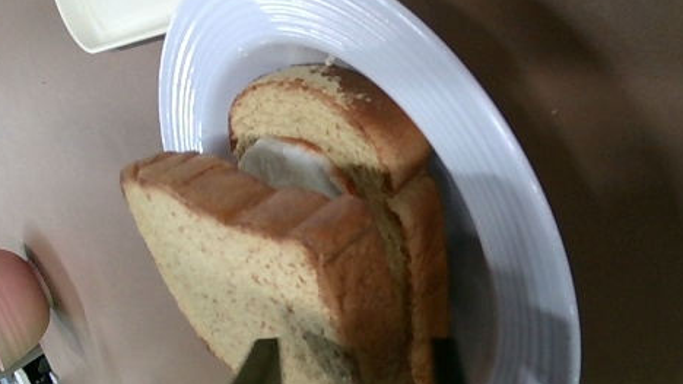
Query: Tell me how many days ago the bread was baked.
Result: The photo can't show how many days ago the bread was baked.
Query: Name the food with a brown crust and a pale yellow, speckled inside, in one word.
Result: Bread
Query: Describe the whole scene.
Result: Thick slices of bread with brown crusts rest on a white dish with a ridged rim, with something whitish tucked between them. A white dish is partly visible at the top, and a rounded pinkish object sits at the left edge. Dark gripper tips show at the bottom, and the surface underneath is brownish.
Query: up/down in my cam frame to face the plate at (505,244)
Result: up
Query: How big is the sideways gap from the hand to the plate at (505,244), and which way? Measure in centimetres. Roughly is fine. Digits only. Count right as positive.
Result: 4
